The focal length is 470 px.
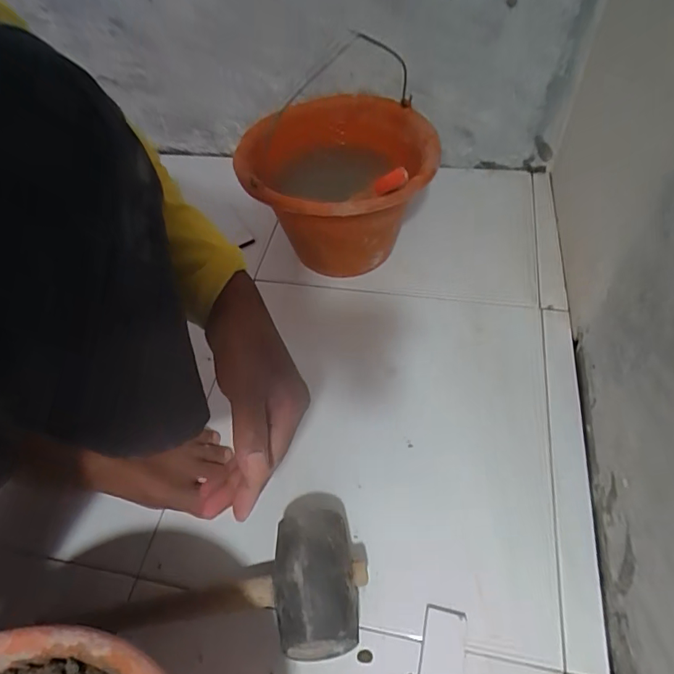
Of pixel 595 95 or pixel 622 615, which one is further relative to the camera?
pixel 595 95

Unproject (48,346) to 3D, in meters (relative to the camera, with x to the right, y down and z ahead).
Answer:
(-0.221, 0.007, 0.360)

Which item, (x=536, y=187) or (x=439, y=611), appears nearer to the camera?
(x=439, y=611)

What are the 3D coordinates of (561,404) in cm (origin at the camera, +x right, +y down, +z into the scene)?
(29.9, 9.0, 62.6)

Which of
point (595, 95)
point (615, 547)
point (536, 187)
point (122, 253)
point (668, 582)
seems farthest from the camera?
point (536, 187)

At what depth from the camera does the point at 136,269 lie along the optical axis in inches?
12.17

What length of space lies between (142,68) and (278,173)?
1.052 ft

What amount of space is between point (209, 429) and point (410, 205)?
1.380 ft

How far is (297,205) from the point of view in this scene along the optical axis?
21.34 inches

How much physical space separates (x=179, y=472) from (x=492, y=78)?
76.9 cm

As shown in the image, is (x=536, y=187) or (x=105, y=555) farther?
(x=536, y=187)

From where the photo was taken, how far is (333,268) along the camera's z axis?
68.2 centimetres

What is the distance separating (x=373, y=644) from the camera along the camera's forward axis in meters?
0.42

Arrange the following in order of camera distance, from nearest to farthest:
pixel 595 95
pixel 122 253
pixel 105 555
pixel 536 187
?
1. pixel 122 253
2. pixel 105 555
3. pixel 595 95
4. pixel 536 187

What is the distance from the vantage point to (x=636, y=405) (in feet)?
1.35

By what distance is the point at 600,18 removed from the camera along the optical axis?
0.57m

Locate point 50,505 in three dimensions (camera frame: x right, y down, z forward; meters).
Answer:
(-0.309, 0.182, 0.508)

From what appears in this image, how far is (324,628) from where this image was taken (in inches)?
14.61

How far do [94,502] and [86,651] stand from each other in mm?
255

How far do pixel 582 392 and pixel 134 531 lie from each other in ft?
1.71

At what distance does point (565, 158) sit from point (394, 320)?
0.40 metres

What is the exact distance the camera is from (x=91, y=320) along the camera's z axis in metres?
0.35

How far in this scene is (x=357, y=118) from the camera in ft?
2.20
